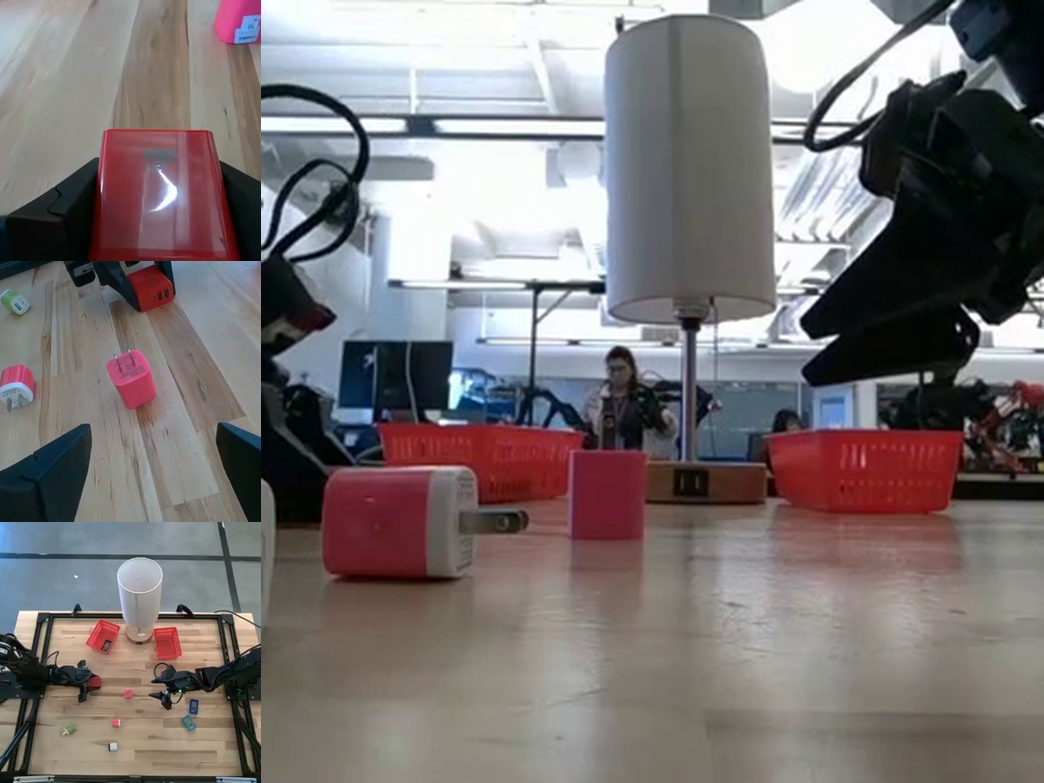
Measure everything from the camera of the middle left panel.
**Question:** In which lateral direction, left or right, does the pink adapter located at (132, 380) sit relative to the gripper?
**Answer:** Easy: left.

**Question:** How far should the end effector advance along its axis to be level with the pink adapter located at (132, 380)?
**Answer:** Around 8.8 centimeters to go.

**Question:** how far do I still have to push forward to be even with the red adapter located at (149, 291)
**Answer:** 22.3 centimeters or so.

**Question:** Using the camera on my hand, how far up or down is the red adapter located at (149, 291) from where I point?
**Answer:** I'd say 7.0 centimeters up.

